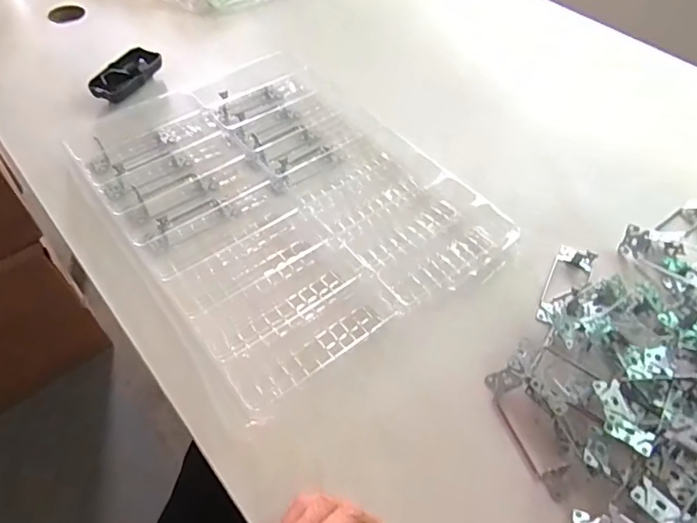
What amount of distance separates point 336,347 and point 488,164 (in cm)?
32.3

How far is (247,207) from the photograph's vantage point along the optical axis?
1.709 feet

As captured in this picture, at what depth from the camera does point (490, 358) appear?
1.437 ft

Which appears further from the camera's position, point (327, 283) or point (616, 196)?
point (616, 196)

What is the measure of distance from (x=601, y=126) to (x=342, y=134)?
14.20 inches

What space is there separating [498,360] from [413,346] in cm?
7.7

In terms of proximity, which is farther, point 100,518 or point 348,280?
point 100,518

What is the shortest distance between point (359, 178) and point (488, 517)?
0.364 meters

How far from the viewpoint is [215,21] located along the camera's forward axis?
76.0 centimetres

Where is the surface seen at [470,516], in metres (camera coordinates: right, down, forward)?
(0.092, 0.194, 0.364)

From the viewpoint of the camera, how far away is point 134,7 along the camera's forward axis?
748 millimetres

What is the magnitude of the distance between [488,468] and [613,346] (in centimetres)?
15.2

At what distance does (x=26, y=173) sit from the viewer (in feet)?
1.764

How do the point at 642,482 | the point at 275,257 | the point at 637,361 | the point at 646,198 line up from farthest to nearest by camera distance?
the point at 646,198 > the point at 275,257 > the point at 637,361 > the point at 642,482

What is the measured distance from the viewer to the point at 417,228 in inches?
20.69

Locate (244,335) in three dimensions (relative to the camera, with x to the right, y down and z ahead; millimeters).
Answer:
(-98, 69, 434)

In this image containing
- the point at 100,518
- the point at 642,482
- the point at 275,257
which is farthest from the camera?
the point at 100,518

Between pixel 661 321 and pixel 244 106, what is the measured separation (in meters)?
0.531

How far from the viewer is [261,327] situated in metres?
0.442

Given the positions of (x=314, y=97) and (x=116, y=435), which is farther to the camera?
(x=116, y=435)

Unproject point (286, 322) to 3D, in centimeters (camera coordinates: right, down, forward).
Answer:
(-6.0, 5.8, 44.6)

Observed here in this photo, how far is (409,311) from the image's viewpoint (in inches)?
17.98

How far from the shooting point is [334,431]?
0.389 m
